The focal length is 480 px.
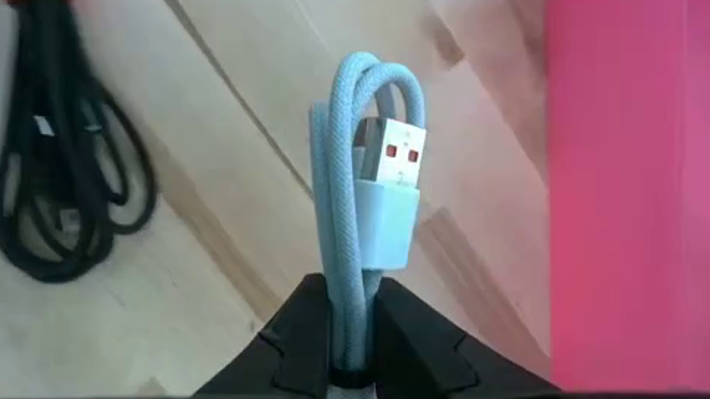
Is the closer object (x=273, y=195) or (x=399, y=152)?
(x=399, y=152)

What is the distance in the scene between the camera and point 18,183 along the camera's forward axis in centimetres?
14.8

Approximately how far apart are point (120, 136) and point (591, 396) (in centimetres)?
16.7

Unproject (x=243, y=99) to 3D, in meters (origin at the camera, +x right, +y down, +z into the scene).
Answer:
(-0.042, -0.038, 0.178)

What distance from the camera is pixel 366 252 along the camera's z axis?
3.70 inches

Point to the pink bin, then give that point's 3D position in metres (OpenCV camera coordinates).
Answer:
(666, 164), at (0.143, -0.016, 0.233)

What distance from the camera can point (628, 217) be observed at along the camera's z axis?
228 millimetres

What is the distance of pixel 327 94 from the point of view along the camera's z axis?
7.37 inches

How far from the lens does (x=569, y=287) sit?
0.718 ft

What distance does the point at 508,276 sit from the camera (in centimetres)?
21.1

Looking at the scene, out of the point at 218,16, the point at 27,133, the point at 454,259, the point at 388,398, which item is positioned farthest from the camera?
the point at 454,259

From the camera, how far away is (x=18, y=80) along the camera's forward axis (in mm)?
142

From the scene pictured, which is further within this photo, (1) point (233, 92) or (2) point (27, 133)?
(1) point (233, 92)

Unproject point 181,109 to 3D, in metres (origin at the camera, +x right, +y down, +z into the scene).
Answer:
(-0.063, -0.033, 0.171)

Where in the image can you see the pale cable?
(361,178)

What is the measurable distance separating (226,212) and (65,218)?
0.179 feet

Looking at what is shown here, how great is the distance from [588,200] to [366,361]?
169 millimetres

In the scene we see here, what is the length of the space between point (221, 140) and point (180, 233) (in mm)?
38

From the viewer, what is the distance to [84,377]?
0.162m
